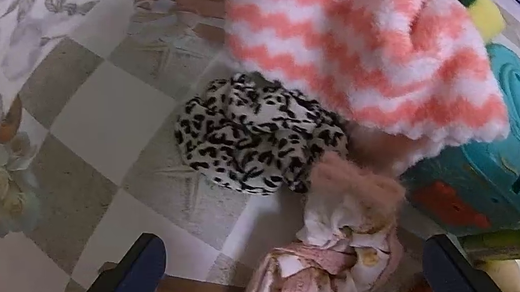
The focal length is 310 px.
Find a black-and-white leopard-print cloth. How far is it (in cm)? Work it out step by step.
Position in the image: (253, 135)
Endpoints: (232, 190), (284, 88)
Apparent span = sqrt((284 - 232)^2 + (190 - 88)^2) = 114 px
Actual span: about 5.7 cm
Depth = focal length * actual span / apparent span = 310 * 5.7 / 114 = 15.5 cm
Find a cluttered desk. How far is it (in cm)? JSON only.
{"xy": [90, 115], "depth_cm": 16.4}
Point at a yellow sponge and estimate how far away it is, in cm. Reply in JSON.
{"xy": [487, 13], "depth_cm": 11.1}
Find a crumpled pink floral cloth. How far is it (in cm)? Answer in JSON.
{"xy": [324, 283], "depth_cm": 13.5}
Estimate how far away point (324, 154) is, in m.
0.134
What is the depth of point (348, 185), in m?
0.127
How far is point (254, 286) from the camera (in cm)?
13.5
